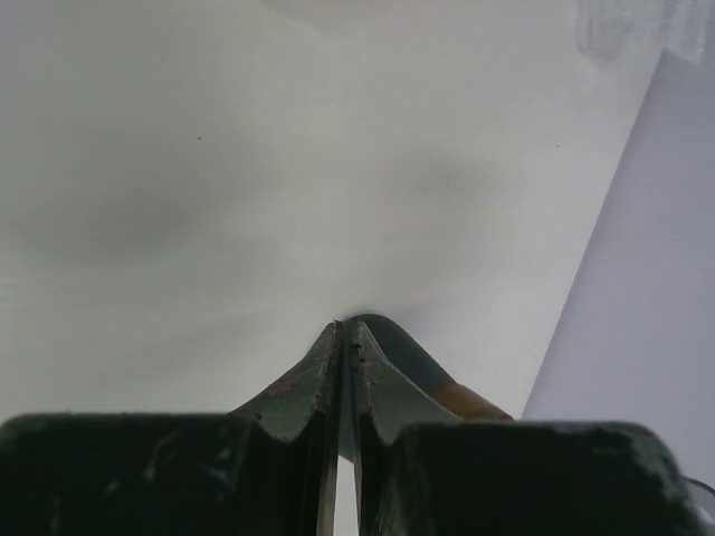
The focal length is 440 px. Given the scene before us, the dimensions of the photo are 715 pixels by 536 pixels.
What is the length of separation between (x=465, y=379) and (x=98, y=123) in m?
0.372

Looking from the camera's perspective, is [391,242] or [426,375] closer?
[426,375]

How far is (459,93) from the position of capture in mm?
262

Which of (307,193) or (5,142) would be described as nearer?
(5,142)

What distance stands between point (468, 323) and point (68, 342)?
30.3 centimetres

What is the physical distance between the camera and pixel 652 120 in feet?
1.565

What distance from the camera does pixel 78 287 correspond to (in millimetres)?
159

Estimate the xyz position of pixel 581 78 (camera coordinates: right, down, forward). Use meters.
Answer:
(0.186, -0.161, 0.360)

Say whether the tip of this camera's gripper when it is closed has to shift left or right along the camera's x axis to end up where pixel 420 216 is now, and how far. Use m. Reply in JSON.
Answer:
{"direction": "right", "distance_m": 0.044}

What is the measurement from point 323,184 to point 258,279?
0.185 feet

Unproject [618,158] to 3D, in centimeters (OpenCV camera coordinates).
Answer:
(29.2, -12.8, 48.6)

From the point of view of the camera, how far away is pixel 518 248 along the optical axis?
39.7 centimetres

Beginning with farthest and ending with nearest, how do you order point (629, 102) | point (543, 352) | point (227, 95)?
point (543, 352), point (629, 102), point (227, 95)

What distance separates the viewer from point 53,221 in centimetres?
14.5

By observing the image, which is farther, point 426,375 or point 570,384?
point 570,384

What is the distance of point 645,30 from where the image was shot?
40.9cm

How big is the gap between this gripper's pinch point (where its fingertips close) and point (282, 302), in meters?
0.086

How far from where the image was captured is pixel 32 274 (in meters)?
0.147

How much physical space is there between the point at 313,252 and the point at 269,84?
0.280 ft

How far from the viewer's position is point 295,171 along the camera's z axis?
0.669ft

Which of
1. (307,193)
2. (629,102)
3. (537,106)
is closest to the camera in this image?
(307,193)

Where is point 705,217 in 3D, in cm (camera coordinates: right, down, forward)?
(36.1, -5.7, 44.9)

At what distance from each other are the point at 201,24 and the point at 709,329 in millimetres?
540

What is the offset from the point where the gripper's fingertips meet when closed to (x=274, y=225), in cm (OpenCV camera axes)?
(-3.5, -4.2, 5.7)

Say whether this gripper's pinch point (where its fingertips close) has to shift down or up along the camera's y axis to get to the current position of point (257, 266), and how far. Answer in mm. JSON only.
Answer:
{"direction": "up", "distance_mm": 23}

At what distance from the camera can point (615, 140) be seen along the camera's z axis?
45.9cm
